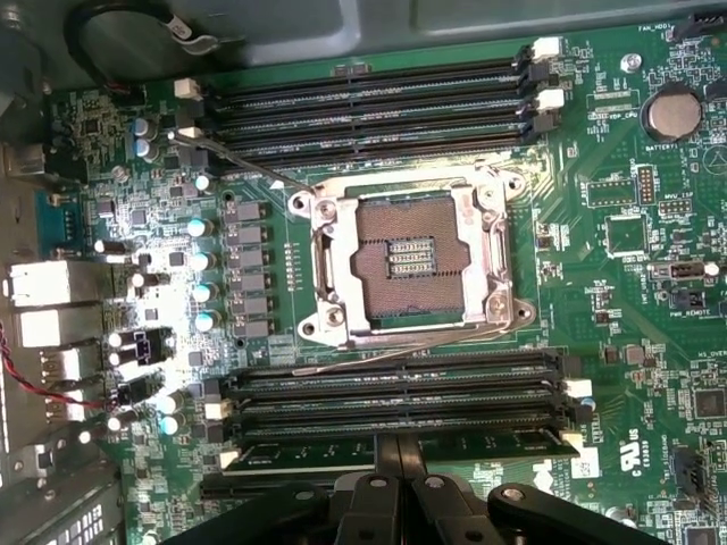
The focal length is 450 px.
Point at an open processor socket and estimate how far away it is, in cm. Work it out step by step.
Position in the image: (410, 257)
Edges: (312, 264), (508, 250)
Span in pixels = sqrt((508 - 312)**2 + (264 - 250)**2) = 196 px
True span ~ 8.4 cm
Depth = focal length * true span / span in pixels = 450 * 8.4 / 196 = 19.3 cm
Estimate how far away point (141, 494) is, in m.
0.209
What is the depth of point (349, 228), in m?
0.195
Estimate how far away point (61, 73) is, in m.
0.192
